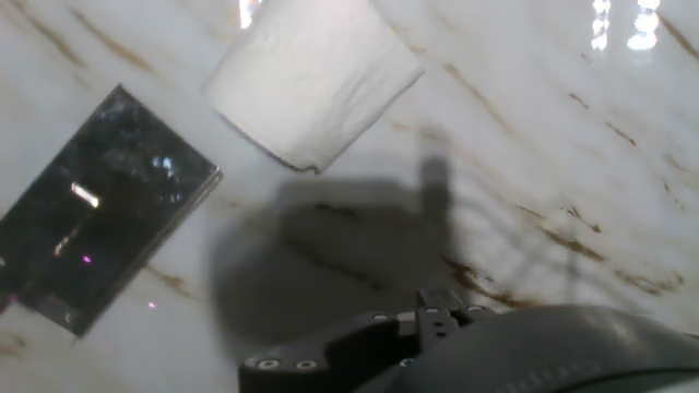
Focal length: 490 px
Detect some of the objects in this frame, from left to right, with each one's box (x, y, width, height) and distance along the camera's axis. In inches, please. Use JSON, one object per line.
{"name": "black glossy box", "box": [0, 86, 222, 250], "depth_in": 15.4}
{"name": "white folded cloth", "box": [203, 0, 221, 171], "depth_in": 12.1}

